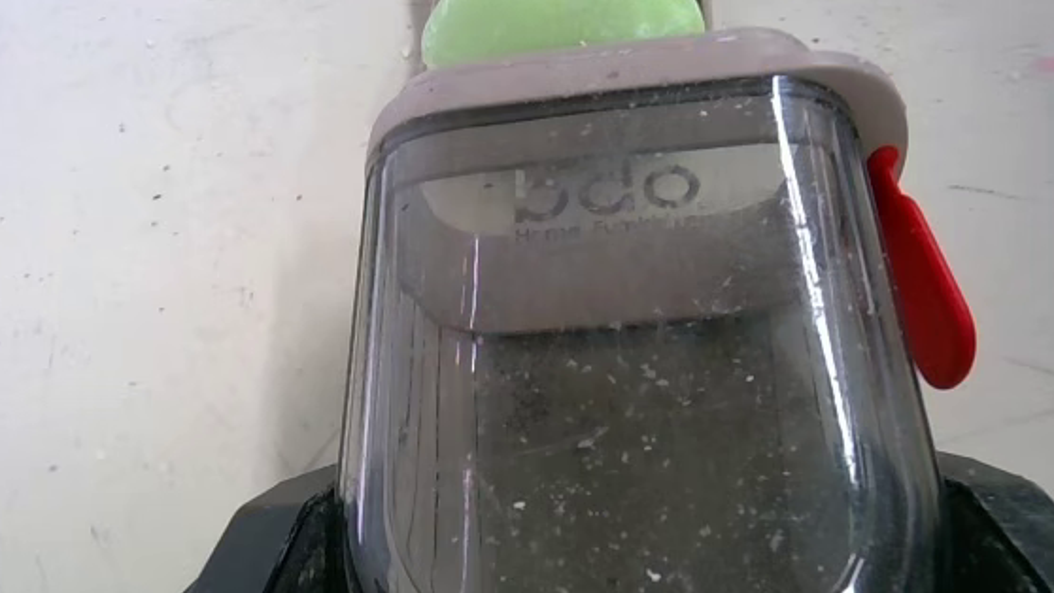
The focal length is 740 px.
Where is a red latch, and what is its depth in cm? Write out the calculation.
Location: (934, 310)
Opposite edges: (892, 148), (954, 386)
Size in the image = √((954 − 892)² + (386 − 148)²) = 246 px
Actual size ≈ 3.4 cm
Distance from the camera = focal length × actual size / size in the image = 740 × 3.4 / 246 = 10.2 cm
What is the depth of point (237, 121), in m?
0.166
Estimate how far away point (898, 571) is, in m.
0.073
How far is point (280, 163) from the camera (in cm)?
15.7
